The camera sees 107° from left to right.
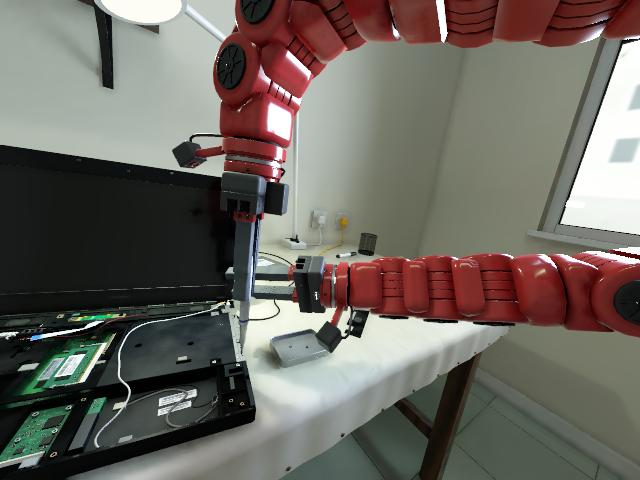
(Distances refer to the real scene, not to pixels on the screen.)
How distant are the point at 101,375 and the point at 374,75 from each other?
4.744 feet

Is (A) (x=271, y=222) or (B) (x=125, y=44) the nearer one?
(B) (x=125, y=44)

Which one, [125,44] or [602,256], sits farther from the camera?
[125,44]

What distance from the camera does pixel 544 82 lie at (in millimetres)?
1227

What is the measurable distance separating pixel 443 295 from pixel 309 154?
3.126ft

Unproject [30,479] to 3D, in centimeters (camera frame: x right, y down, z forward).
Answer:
(-23.0, 19.1, 18.7)

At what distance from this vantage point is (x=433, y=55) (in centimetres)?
138.6

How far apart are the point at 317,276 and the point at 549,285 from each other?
0.819 ft

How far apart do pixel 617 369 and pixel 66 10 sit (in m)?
2.313

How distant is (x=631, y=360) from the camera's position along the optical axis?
1.001 meters

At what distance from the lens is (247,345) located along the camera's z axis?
393 mm

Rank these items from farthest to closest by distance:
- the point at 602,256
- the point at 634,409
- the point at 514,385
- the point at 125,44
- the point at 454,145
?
the point at 454,145 → the point at 514,385 → the point at 634,409 → the point at 125,44 → the point at 602,256

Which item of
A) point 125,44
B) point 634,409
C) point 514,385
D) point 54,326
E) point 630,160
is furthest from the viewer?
point 630,160

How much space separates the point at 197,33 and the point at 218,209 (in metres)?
0.694

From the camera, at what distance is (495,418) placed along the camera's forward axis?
1.229 m

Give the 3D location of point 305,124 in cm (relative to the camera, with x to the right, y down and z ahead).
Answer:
(-6.4, -51.3, 104.6)

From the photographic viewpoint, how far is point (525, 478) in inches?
37.87

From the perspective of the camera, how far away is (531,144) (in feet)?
4.160

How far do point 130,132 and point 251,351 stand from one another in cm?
78.5

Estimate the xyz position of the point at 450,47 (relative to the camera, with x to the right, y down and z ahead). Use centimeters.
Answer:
(80.5, -118.7, 145.1)

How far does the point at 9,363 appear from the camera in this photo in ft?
0.897

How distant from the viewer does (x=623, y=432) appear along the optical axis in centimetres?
101.7

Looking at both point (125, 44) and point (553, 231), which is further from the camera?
point (553, 231)
